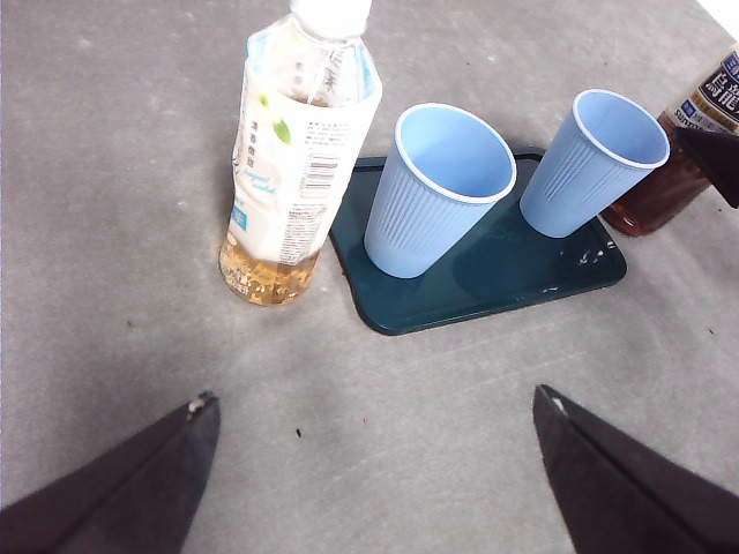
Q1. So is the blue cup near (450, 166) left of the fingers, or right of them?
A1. right

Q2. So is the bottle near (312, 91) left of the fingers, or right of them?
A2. left

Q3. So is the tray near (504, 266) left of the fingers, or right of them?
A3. right

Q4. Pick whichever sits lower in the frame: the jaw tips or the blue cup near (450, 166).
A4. the jaw tips

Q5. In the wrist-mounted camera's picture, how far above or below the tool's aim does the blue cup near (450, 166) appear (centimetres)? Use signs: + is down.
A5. -1.4

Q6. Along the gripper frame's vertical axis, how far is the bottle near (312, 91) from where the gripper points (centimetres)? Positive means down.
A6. -6.7

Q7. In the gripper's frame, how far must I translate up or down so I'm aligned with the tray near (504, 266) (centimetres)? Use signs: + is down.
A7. 7.3

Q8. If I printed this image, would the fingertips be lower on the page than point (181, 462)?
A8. no

